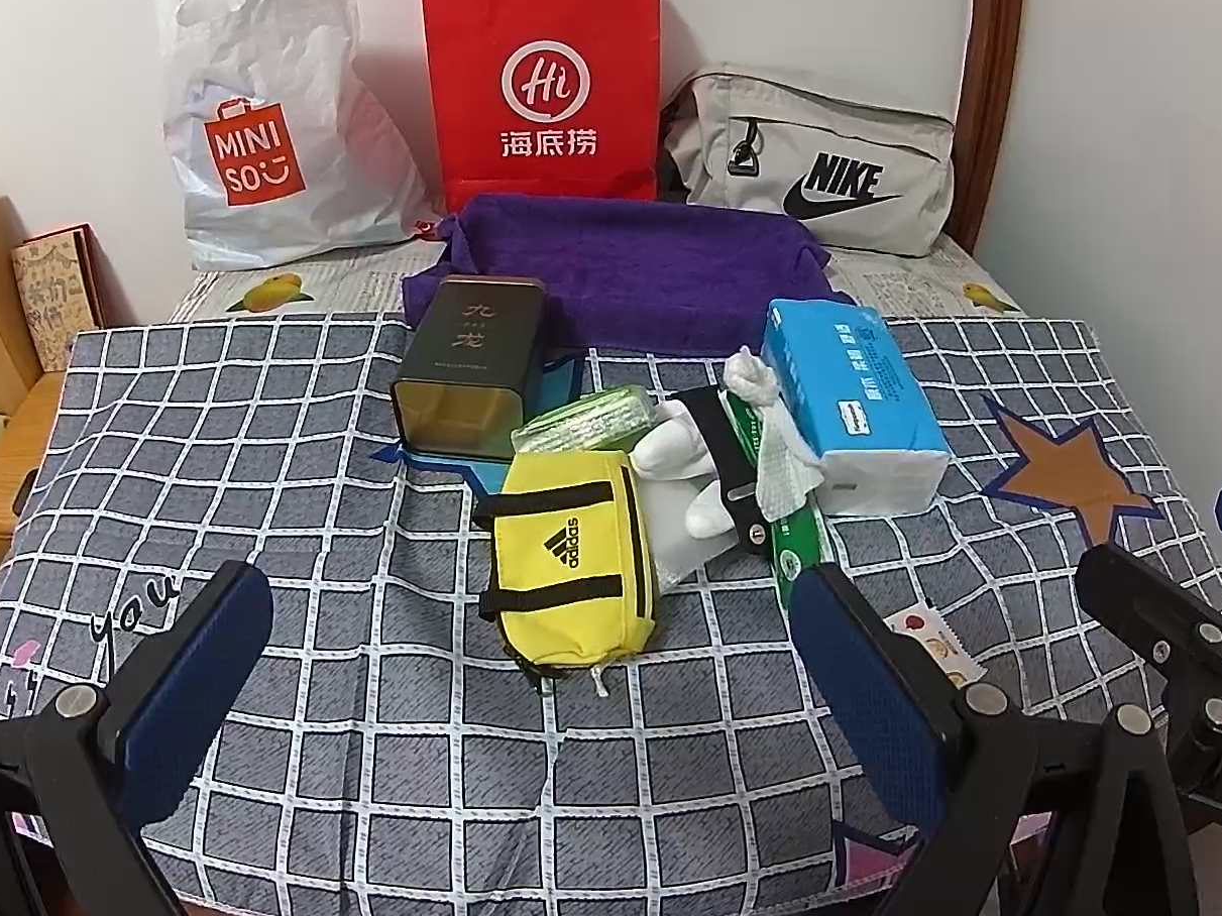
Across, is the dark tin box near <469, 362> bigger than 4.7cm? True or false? true
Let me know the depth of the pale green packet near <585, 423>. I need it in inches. 13in
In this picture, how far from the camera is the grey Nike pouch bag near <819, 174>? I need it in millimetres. 568mm
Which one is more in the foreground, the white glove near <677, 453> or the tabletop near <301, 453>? the white glove
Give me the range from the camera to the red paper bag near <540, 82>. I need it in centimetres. 55cm
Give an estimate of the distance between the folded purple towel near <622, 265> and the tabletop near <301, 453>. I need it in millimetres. 333mm
